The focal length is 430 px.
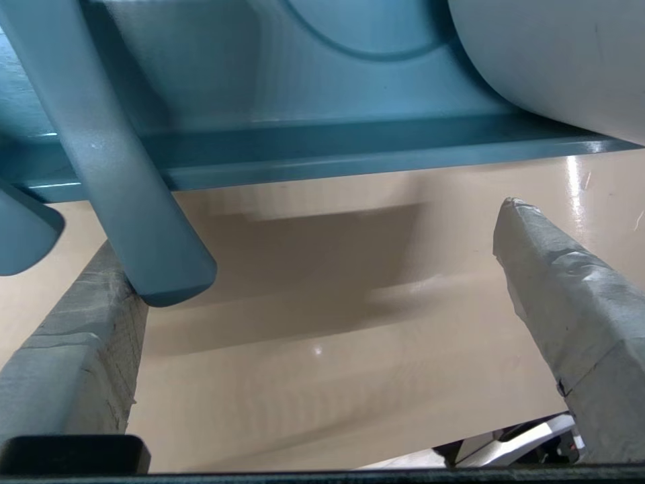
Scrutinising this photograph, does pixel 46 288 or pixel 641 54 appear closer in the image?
pixel 641 54

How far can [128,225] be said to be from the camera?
95 mm

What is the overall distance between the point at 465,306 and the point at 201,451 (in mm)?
149

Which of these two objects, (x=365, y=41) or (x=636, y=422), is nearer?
(x=636, y=422)

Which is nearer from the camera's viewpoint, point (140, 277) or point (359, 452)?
point (140, 277)

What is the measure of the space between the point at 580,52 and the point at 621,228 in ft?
0.565

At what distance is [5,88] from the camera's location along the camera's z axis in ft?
0.339

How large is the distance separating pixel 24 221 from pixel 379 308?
5.87 inches

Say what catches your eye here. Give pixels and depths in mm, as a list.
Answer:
- white cup (592, 60): 83 mm

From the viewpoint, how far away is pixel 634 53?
7.5cm

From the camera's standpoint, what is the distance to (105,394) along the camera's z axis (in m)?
0.078

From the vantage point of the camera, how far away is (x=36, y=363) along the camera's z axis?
0.072 m

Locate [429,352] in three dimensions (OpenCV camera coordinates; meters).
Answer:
(0.054, 0.057, 0.225)

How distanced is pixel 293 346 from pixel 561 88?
145 mm

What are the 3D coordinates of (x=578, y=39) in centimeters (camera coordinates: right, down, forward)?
(4.7, -3.7, 8.2)

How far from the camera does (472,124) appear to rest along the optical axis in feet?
0.434

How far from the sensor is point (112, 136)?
90 mm

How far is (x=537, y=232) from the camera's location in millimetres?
110
